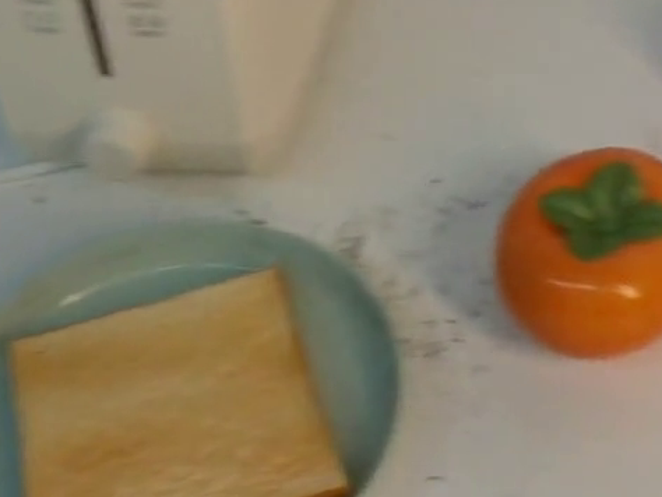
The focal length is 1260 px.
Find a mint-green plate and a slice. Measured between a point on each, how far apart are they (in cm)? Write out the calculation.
Mint-green plate: pixel (138, 267), depth: about 54.9 cm
Slice: pixel (175, 441), depth: about 46.0 cm
Difference in the image plane: about 7.3 cm
Depth difference = 54.9 - 46.0 = 8.9 cm
Total distance = sqrt(difference in the image plane^2 + depth difference^2) = sqrt(7.3^2 + 8.9^2) = 11.5 cm
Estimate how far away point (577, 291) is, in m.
0.466
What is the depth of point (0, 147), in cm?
62.1
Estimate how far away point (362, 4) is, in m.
0.668
